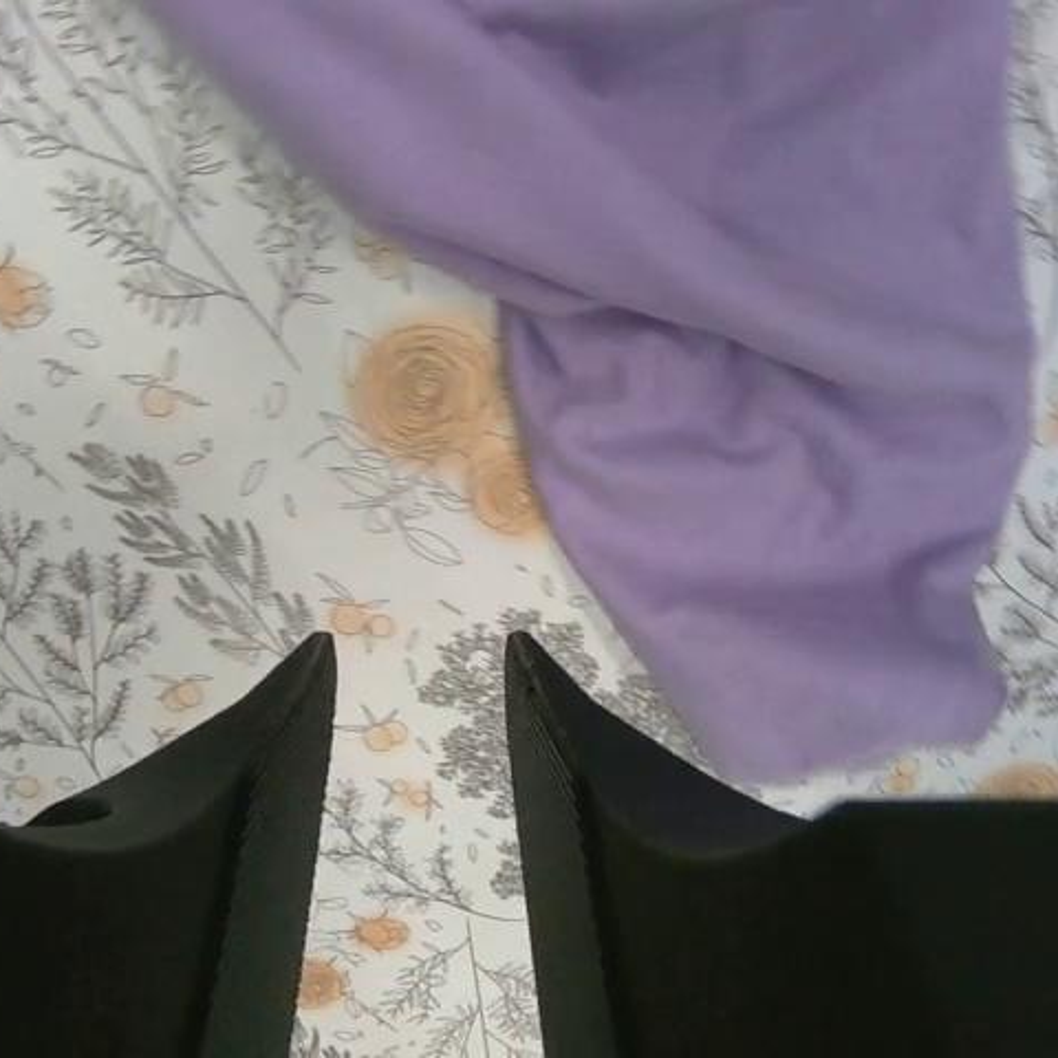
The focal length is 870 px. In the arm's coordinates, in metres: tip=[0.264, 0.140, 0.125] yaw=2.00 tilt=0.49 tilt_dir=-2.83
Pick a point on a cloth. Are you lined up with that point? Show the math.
Cloth: at (730, 210)
Where the gripper would land: (397, 454)
Offset right in the picture ≈ 0.088 m
Offset up in the picture ≈ 0.069 m
Picture right, in the arm's axes = (cos(yaw), sin(yaw)) = (cos(2.00), sin(2.00)) = (-0.416, 0.909)
Picture up, in the arm's axes = (-sin(yaw), cos(yaw)) = (-0.909, -0.416)
Move = offset right * picture right + offset up * picture up = 0.088 * (-0.416, 0.909) + 0.069 * (-0.909, -0.416) = (-0.099, 0.051) m
Goal = tip + move = (0.264, 0.140) + (-0.099, 0.051) = (0.165, 0.191) m
Length of the move = sqrt((-0.099)^2 + 0.051^2) = 0.111 m
Lined up (within 0.02 m)? 0.111 >= 0.02, so no
